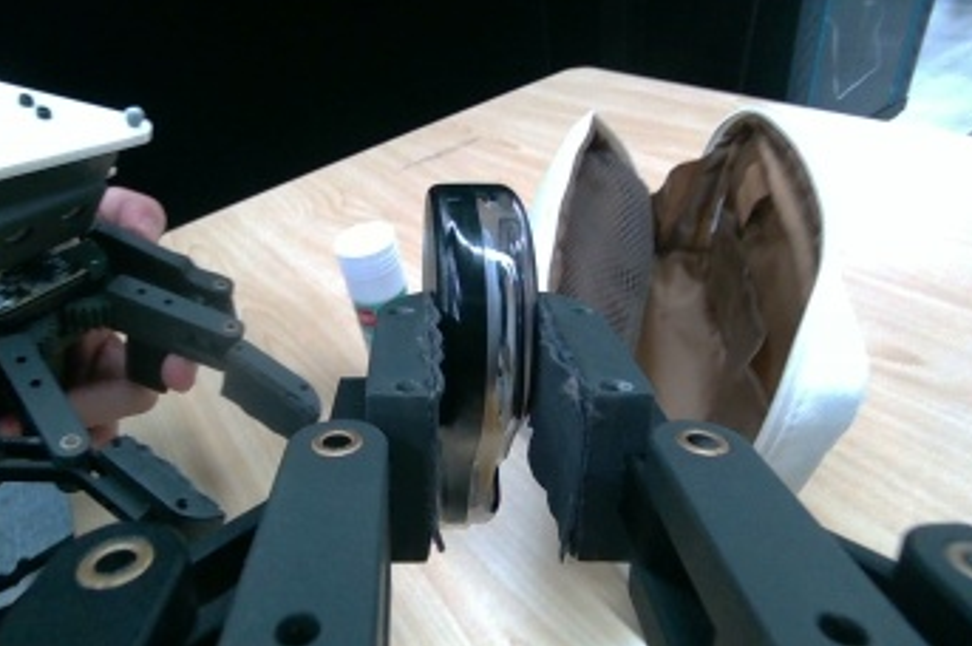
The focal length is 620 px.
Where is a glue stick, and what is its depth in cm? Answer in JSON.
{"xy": [364, 245], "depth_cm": 25.6}
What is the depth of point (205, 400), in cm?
34.5
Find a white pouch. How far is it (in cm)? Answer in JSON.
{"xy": [724, 253], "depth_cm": 27.7}
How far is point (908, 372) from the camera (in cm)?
27.2
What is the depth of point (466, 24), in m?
1.277
